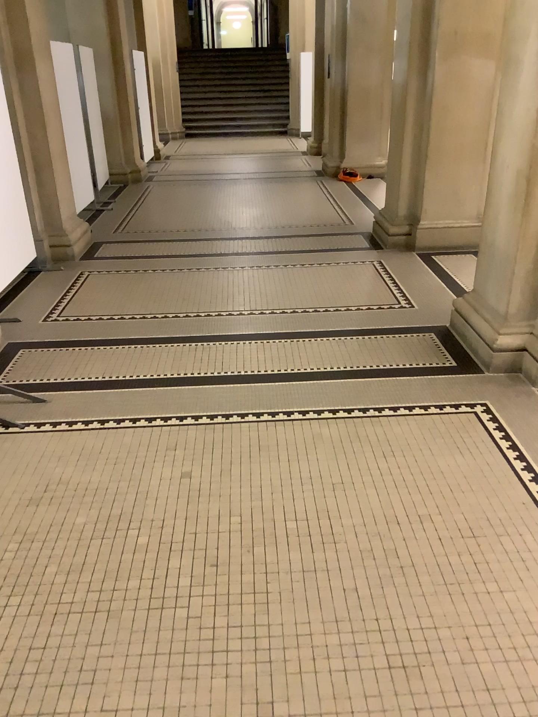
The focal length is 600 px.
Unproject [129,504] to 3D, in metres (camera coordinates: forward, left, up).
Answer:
(2.50, 0.58, -0.64)

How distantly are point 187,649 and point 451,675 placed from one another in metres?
0.79

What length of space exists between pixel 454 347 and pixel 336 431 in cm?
127

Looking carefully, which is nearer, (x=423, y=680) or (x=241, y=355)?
(x=423, y=680)

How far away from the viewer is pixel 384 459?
9.00 ft

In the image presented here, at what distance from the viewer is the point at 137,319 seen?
4383 millimetres

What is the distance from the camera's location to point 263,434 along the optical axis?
9.73 ft

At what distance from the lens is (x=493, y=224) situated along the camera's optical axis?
11.5 feet

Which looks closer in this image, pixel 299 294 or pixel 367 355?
pixel 367 355

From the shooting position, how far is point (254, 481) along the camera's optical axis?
8.61ft

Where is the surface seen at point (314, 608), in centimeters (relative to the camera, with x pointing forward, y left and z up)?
(199, -15, -86)

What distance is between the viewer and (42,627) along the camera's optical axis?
6.39 feet

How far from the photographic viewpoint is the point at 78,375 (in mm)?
3592

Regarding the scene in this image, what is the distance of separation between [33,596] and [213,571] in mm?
620

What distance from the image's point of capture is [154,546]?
226 centimetres

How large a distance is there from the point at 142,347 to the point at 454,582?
2533 millimetres

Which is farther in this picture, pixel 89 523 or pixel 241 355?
pixel 241 355

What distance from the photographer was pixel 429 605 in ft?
6.52

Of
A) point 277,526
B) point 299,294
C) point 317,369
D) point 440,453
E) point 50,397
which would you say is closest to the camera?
point 277,526

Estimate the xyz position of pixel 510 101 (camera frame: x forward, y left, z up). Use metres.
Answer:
(3.23, -1.31, 1.35)

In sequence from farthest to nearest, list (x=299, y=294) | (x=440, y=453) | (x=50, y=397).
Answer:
(x=299, y=294), (x=50, y=397), (x=440, y=453)

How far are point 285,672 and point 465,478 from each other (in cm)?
121

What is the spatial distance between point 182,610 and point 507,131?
9.55ft
